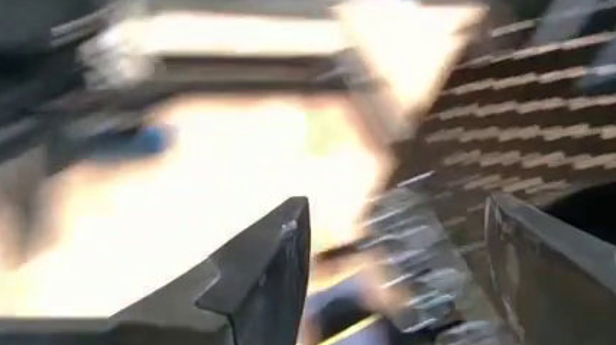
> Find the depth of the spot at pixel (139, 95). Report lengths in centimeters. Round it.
32 centimeters
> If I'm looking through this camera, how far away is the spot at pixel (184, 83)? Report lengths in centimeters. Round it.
59 centimeters
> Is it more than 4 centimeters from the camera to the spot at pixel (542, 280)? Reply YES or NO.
YES
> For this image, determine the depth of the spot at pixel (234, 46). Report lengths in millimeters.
677 millimeters
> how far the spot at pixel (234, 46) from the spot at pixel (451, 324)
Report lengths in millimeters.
479 millimeters
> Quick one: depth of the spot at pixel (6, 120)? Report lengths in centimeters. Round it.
27 centimeters
